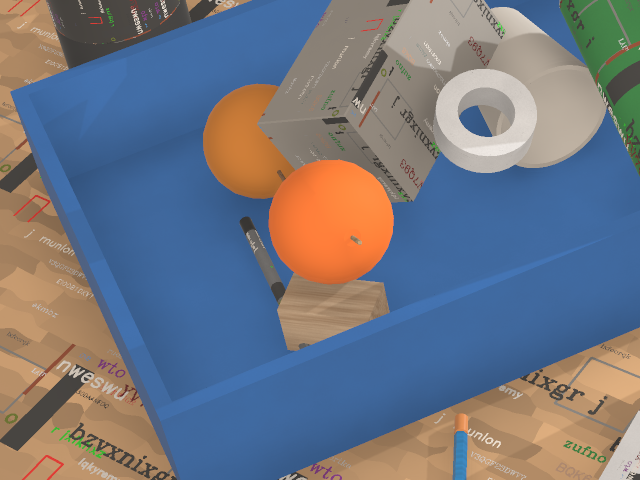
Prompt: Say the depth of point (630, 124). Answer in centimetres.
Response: 107.6 cm.

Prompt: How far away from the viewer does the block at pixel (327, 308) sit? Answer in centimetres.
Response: 106.1 cm.

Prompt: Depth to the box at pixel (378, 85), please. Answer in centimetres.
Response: 107.3 cm.

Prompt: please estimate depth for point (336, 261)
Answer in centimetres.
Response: 103.8 cm.

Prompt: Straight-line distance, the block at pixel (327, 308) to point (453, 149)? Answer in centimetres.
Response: 11.3 cm.

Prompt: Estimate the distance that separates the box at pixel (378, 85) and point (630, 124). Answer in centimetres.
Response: 14.0 cm.

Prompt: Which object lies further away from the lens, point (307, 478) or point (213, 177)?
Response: Point (213, 177).

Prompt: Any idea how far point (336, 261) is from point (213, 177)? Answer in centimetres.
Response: 18.9 cm.

